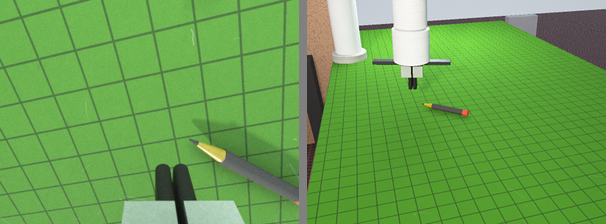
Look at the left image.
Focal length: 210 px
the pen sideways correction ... right 2.1 inches
